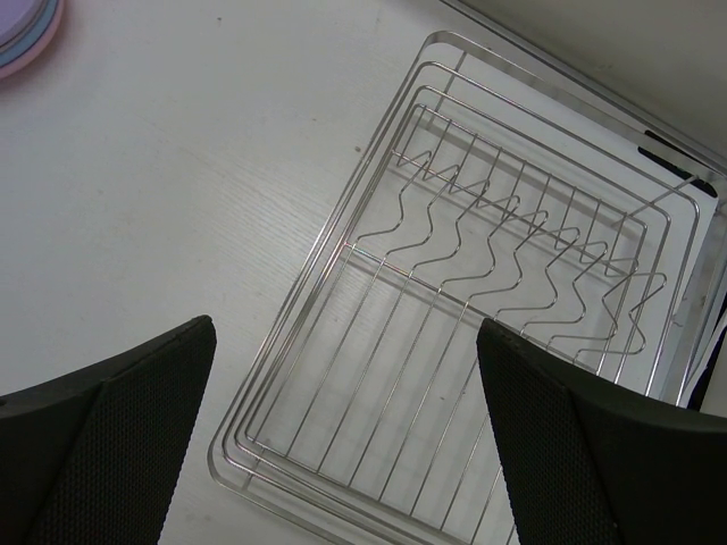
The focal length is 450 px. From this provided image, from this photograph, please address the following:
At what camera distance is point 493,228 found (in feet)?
1.52

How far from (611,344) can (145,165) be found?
1.655 feet

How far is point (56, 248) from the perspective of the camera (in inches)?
16.13

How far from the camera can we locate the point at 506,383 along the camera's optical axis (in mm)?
119

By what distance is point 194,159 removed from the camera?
0.44 metres

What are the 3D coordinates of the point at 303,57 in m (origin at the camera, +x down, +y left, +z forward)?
(-0.239, 0.065, 0.477)

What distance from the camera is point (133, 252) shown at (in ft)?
1.37

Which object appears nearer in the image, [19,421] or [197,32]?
[19,421]

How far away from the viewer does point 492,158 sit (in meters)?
0.48

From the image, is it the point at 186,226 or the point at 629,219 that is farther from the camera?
the point at 629,219

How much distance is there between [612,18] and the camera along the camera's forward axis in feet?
1.49

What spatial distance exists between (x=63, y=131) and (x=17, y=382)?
9.43 inches

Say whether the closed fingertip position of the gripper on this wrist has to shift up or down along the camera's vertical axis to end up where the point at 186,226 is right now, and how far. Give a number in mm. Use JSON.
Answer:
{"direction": "up", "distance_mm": 68}

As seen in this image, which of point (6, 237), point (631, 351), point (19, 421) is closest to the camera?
point (19, 421)

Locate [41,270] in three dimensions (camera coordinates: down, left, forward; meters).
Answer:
(-0.008, 0.297, 0.404)

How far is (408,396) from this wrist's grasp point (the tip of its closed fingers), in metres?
0.29

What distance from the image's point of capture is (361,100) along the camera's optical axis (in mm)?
476

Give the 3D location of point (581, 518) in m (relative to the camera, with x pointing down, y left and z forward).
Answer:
(0.043, -0.039, 0.079)

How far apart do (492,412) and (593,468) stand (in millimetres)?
57

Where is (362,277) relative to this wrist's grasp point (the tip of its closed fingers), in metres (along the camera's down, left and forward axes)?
(-0.018, -0.005, 0.291)

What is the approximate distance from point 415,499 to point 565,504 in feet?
1.18

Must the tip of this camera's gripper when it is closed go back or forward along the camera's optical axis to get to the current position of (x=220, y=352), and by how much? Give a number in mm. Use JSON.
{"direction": "forward", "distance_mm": 262}

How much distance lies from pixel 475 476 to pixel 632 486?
1.284ft

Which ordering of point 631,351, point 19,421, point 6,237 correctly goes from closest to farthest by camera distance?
point 19,421 → point 6,237 → point 631,351

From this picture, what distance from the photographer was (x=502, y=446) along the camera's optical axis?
0.400 ft

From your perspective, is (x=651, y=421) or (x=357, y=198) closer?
(x=651, y=421)
